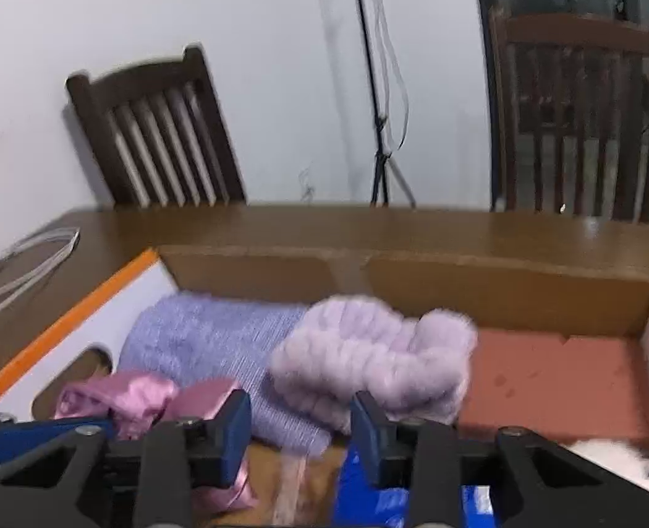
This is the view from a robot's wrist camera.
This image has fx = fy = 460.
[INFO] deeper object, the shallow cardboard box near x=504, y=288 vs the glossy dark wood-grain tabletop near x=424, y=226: glossy dark wood-grain tabletop
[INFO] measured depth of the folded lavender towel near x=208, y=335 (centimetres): 26.2
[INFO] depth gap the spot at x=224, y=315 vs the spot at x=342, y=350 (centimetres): 6.0
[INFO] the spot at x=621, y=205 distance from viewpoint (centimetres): 98.3
